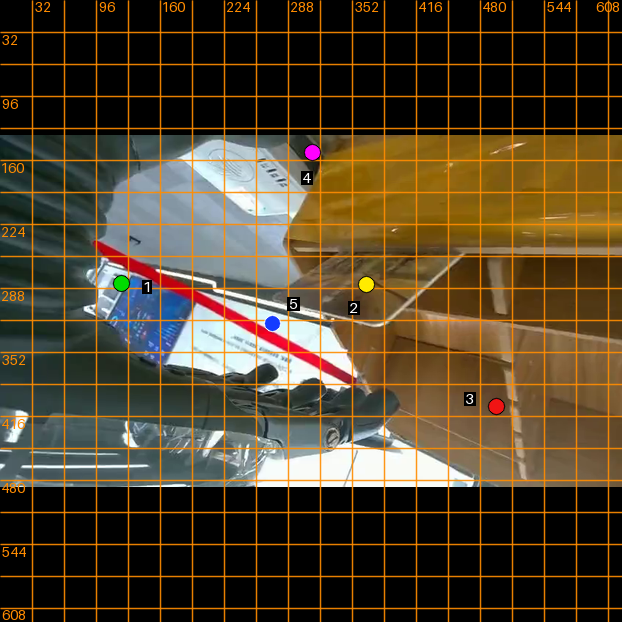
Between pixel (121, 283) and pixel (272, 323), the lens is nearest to pixel (272, 323).
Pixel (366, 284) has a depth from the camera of 11 cm.
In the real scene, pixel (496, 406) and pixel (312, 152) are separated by 18 cm, point to point.
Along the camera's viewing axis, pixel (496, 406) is 19 cm out.
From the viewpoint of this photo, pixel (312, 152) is 18 cm away.
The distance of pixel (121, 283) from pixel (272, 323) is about 276 cm.
